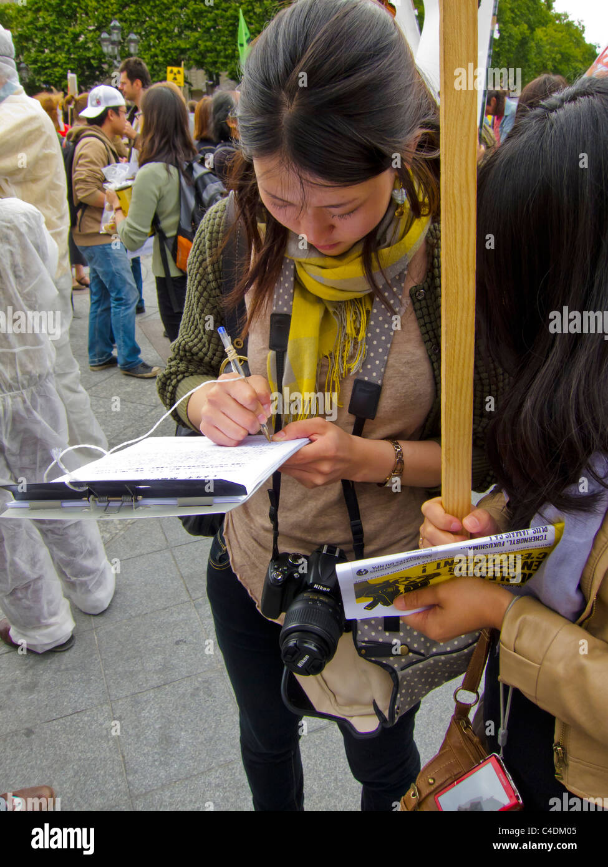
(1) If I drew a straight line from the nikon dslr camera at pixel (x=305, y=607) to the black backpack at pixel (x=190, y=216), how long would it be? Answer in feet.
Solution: 6.6 feet
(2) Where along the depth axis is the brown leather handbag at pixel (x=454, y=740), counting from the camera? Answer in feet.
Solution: 3.2 feet
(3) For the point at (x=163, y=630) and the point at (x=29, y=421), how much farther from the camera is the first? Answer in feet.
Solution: 0.9 feet
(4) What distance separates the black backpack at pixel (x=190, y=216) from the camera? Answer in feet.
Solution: 9.0 feet
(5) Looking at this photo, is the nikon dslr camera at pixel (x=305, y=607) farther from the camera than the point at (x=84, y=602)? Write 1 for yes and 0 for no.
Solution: 0
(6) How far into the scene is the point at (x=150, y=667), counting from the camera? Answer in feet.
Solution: 6.2 feet
